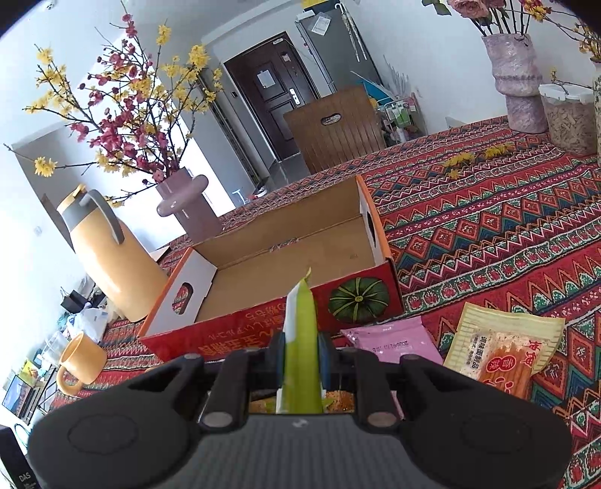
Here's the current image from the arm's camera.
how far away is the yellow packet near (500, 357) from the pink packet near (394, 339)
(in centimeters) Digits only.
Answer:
9
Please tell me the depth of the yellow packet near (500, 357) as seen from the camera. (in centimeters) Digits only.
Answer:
16
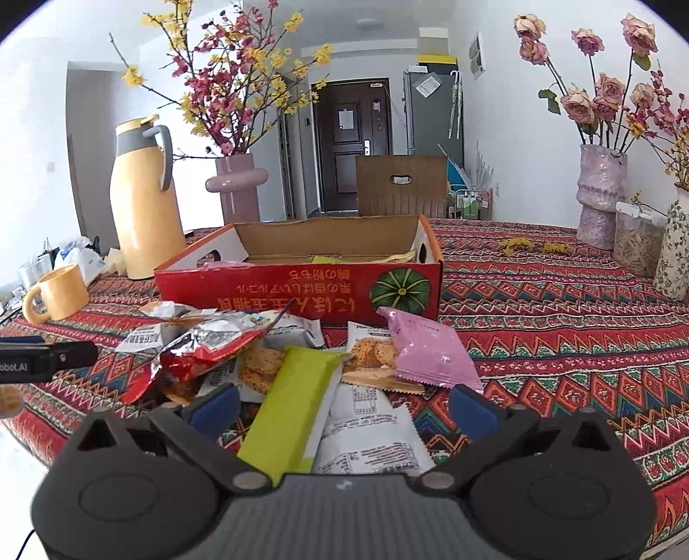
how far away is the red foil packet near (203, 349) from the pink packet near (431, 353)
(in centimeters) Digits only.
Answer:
16
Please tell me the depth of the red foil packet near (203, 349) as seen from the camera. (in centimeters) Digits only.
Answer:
18
